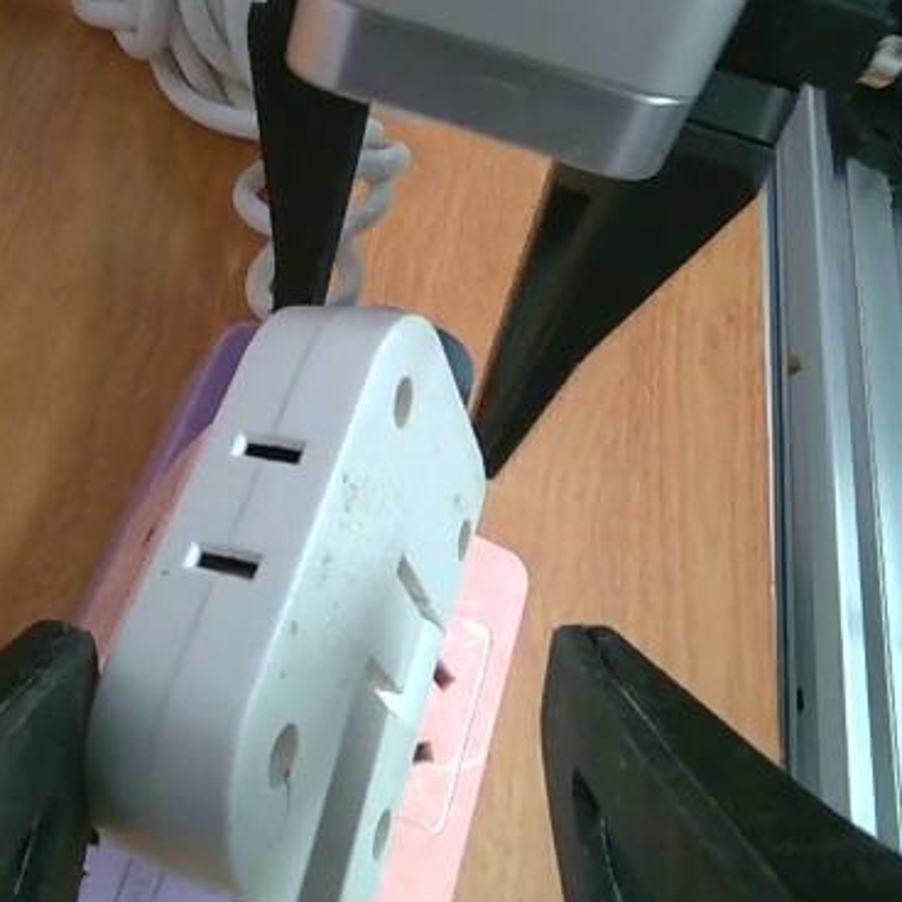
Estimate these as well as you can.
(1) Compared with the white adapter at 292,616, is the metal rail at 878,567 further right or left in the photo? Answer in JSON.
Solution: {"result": "right"}
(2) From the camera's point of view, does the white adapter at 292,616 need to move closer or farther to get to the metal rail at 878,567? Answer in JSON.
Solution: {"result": "farther"}
